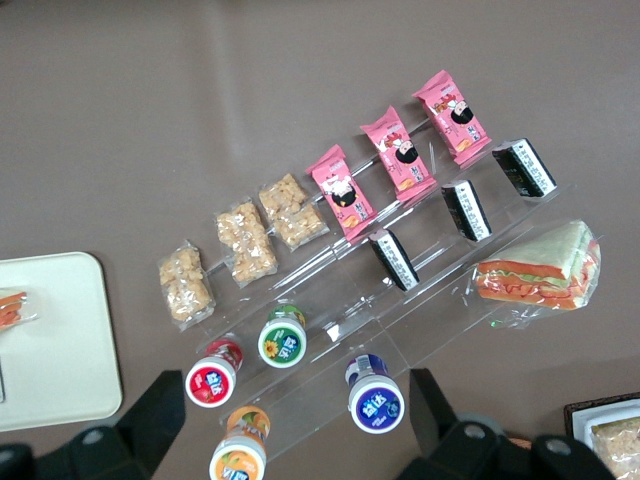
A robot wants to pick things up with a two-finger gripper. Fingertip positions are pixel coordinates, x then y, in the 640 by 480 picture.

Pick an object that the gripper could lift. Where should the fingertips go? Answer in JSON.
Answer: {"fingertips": [[254, 328], [313, 342]]}

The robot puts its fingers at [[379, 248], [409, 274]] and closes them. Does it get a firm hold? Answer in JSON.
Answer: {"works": false, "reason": "too_narrow"}

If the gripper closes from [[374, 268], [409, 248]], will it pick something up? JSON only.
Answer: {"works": true}

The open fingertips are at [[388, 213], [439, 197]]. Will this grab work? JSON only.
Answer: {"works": false, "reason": "slips"}

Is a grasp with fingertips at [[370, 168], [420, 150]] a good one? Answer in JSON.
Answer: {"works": true}

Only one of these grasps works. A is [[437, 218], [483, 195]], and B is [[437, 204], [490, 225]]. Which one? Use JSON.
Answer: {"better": "A", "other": "blocked"}

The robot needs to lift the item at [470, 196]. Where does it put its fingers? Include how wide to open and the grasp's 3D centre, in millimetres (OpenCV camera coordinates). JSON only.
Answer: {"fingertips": [[441, 219], [483, 201]], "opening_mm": 59, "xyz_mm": [176, -39, 490]}

